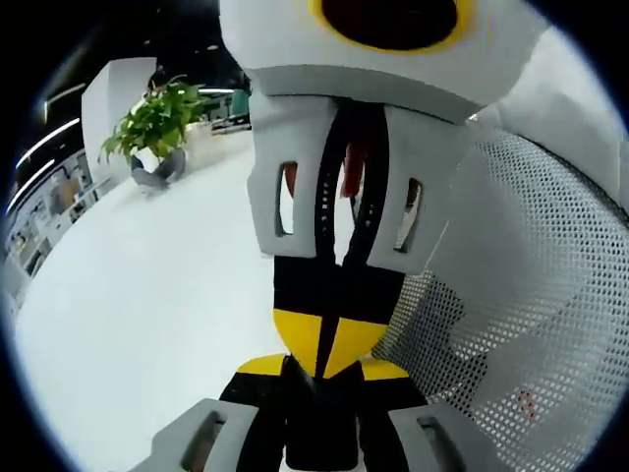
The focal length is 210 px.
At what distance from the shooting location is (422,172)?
6.1cm

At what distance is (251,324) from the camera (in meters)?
0.146

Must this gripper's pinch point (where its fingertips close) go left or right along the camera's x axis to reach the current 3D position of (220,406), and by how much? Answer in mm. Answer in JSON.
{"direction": "left", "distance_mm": 33}

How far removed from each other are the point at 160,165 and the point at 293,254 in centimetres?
62.9

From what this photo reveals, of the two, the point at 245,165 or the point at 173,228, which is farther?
the point at 245,165

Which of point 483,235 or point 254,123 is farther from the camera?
point 483,235

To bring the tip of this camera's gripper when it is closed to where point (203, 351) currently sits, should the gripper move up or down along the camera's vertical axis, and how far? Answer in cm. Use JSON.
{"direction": "down", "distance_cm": 2.3}

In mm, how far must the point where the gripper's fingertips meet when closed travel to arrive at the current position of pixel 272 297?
60

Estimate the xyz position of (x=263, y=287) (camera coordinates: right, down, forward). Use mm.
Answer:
(-54, 29, 174)

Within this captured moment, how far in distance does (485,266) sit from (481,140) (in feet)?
0.371

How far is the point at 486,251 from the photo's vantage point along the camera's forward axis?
0.388 ft

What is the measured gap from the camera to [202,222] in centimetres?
26.0

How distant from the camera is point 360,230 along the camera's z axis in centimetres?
7.4

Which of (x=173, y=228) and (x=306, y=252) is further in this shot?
(x=173, y=228)

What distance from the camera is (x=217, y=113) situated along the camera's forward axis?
4076mm

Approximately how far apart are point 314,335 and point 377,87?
9.4cm

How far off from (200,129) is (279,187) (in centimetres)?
58.5

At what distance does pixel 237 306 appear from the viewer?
158mm

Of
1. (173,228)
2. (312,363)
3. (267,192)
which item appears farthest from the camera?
(173,228)

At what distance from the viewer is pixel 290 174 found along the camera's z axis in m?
0.069

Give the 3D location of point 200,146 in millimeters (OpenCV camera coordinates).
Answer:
(-358, -305, 452)

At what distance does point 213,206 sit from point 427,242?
0.326 metres

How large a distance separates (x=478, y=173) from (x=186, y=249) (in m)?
0.316

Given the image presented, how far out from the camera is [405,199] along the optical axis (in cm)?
6.5

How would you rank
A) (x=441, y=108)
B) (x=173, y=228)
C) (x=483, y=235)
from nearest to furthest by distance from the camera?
(x=441, y=108)
(x=483, y=235)
(x=173, y=228)

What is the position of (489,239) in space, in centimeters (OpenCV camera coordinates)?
(11.9, -1.0, 11.6)

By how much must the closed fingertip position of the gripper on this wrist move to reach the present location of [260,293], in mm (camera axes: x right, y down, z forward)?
(-53, -17, 44)
